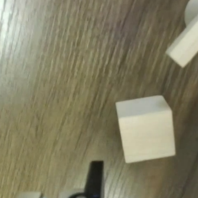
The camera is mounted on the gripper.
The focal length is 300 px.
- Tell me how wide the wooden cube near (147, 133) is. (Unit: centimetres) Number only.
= 3.0
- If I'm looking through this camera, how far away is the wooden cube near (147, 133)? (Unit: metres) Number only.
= 0.169
